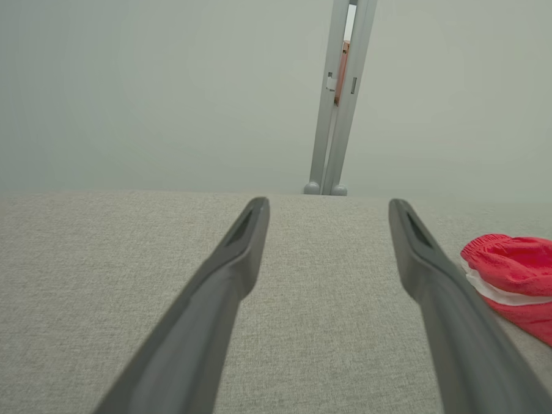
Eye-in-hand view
What distance is pixel (353, 208) from the camera at?
41.1 centimeters.
I want to know how far pixel (278, 131) is from the camera.
68.1 centimeters.
Does pixel (2, 144) appear deeper in the image than pixel (106, 339)?
Yes.
Is the camera more than 10 centimeters away from pixel (326, 377)?
Yes.
Checking: how far is pixel (52, 114) from my camera right now?
63.9 centimeters.
What's the length of the vector from pixel (278, 131) to pixel (2, 144)?
57.0 centimeters.
